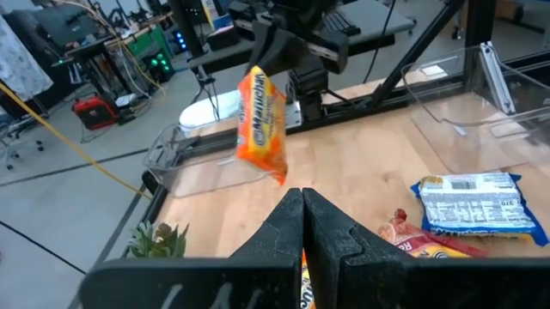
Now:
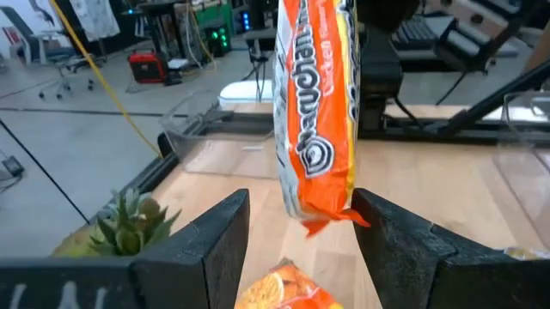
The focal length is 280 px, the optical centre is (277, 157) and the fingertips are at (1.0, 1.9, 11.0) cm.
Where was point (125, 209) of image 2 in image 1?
[146, 236]
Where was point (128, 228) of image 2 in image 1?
[156, 248]
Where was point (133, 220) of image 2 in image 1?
[154, 242]
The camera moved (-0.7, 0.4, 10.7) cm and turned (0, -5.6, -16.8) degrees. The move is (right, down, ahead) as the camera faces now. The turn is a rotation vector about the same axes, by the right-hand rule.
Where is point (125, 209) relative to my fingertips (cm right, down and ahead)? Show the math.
In image 1: (146, 236)
Lens distortion: small
With the camera's turn undone = (146, 236) rotated by (0, 5.6, 16.8) degrees = (161, 197)
Shift in x = 161 - 125 = 36 px
Pixels from centre = 161 - 277 = -116 px
Depth = (focal length × move right - pixels from centre × move ahead) / shift = (280 × (-0.7) - (-116) × 10.7) / 36 = (-196 - (-1241.2)) / 36 = 1045.2 / 36 = 29.0 cm
Right of the camera = (x - centre x) × depth / focal length = (125 - 277) × 29.0 / 280 = -15.7 cm
Down from the camera = (y - centre y) × depth / focal length = (209 - 157) × 29.0 / 280 = 5.4 cm
Offset = (right, down, depth) - fingertips = (-15.7, 5.4, 29.0) - (1.0, 1.9, 11.0) = (-16.7, 3.5, 18.0) cm
If I closed now, would that point be between the fingertips? no
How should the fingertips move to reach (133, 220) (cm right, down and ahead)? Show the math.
In image 1: (154, 242)
Lens distortion: small
With the camera's turn undone = (154, 242) rotated by (0, 5.6, 16.8) degrees = (167, 205)
Shift in x = 167 - 133 = 34 px
Pixels from centre = 167 - 277 = -110 px
Depth = (focal length × move right - pixels from centre × move ahead) / shift = (280 × (-0.7) - (-110) × 10.7) / 34 = (-196 - (-1177)) / 34 = 981 / 34 = 28.9 cm
Right of the camera ≈ -15.0 cm
Down from the camera ≈ 6.6 cm
Offset = (right, down, depth) - fingertips = (-15.0, 6.6, 28.9) - (1.0, 1.9, 11.0) = (-16.0, 4.7, 17.9) cm
If I closed now, would that point be between the fingertips? no
